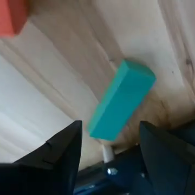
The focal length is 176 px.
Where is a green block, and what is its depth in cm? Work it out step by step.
Position in the image: (120, 99)
Edge pixels: (104, 93), (134, 110)
Apparent size = sqrt((134 - 104)^2 + (110 - 93)^2) = 34 px
Real size ≈ 2.7 cm
Depth = focal length * real size / apparent size = 176 * 2.7 / 34 = 14.0 cm
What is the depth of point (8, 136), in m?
0.154
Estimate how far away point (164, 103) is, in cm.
15.7
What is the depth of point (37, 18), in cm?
9.9
